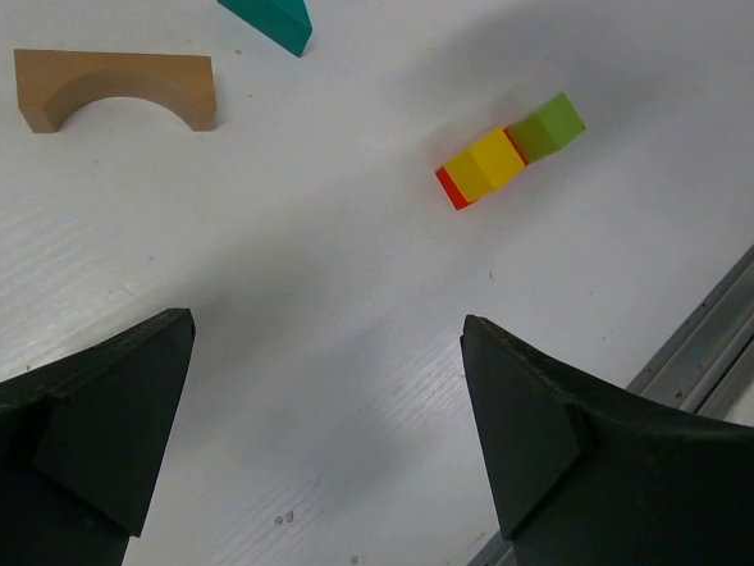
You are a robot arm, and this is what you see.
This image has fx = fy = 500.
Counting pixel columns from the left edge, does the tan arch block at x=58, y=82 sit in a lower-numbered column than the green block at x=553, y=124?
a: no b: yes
b
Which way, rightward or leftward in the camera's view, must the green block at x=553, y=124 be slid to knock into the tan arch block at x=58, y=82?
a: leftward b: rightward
a
